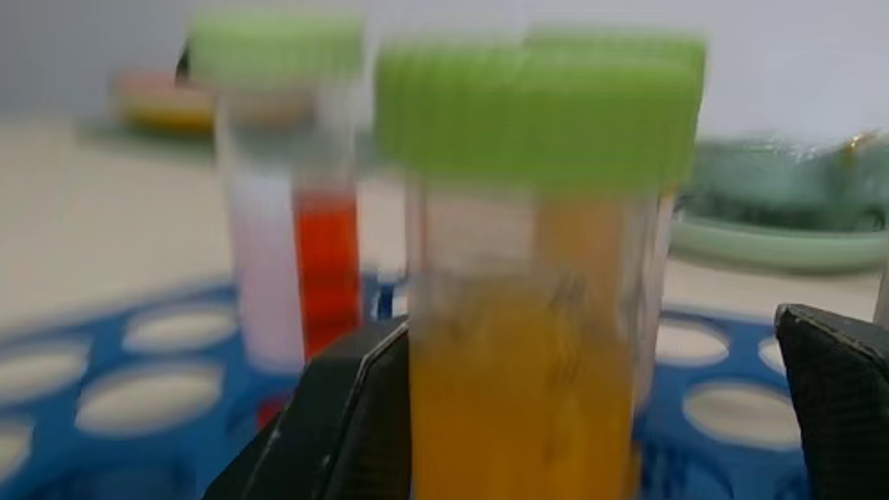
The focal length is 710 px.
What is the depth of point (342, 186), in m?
0.157
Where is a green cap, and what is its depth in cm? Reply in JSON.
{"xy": [508, 116], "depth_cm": 6.6}
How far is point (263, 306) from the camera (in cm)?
15.6
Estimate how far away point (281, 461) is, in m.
0.063
